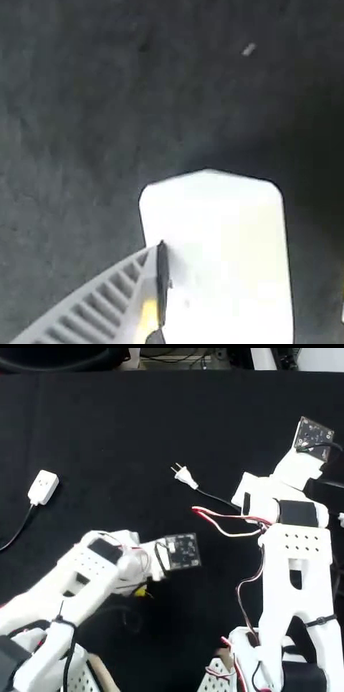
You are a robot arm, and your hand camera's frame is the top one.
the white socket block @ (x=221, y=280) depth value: 11.7 cm
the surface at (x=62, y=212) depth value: 15.9 cm
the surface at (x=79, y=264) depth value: 16.1 cm
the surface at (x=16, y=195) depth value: 16.4 cm
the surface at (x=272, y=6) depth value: 12.6 cm
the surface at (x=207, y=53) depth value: 13.4 cm
